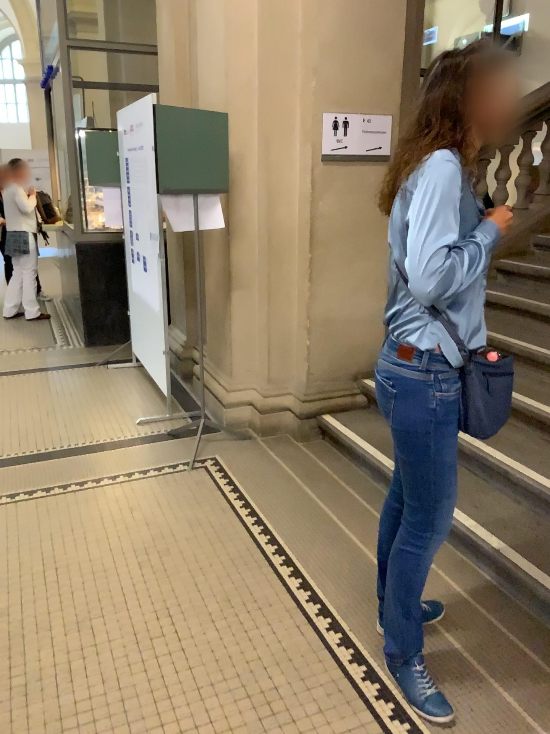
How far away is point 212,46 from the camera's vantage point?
3.61 metres

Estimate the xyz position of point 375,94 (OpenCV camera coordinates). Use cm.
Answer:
(53, -145, 328)

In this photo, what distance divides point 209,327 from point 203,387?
42cm

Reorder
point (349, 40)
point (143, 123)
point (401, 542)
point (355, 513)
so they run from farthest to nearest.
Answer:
point (143, 123), point (349, 40), point (355, 513), point (401, 542)

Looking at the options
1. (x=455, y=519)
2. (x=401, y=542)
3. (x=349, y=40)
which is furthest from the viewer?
(x=349, y=40)

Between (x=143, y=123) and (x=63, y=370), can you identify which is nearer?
(x=143, y=123)

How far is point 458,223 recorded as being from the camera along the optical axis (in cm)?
148

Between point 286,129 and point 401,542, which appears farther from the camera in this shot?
point 286,129

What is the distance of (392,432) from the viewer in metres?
1.70

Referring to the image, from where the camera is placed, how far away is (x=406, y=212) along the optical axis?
150 centimetres

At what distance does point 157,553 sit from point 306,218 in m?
1.93

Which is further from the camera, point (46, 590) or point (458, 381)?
point (46, 590)

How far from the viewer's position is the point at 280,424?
3.77 meters

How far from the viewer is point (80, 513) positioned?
2.83 meters

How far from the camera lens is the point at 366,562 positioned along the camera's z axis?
250cm

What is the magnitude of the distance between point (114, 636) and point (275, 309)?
6.83ft

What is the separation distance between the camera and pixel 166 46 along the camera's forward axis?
13.0 ft

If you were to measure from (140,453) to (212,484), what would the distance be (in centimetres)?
57

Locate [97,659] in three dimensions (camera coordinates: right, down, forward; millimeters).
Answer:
(-579, 953, 1984)

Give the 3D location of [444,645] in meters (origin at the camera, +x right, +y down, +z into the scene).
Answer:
(0.56, 0.94, 2.06)

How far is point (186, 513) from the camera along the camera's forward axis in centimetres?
285

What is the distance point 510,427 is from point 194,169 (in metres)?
2.06

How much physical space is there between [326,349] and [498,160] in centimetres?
207
